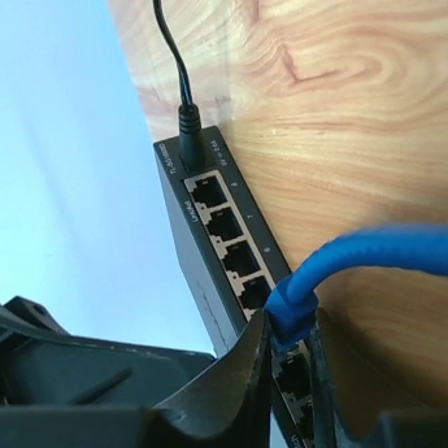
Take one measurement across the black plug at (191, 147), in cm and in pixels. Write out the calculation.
Physical span ≈ 2.4 cm
Edges: (186, 104), (195, 172)
Span in the image = sqrt((195 - 186)^2 + (172 - 104)^2) = 69 px
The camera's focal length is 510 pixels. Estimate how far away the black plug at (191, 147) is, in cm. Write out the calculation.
Depth = focal length * physical span / span in the image = 510 * 2.4 / 69 = 17.7 cm
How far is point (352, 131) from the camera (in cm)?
9.5
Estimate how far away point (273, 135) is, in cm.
13.8
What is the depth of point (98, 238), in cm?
47.7
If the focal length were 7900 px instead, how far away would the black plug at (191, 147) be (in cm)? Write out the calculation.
Depth = focal length * physical span / span in the image = 7900 * 2.4 / 69 = 274.8 cm
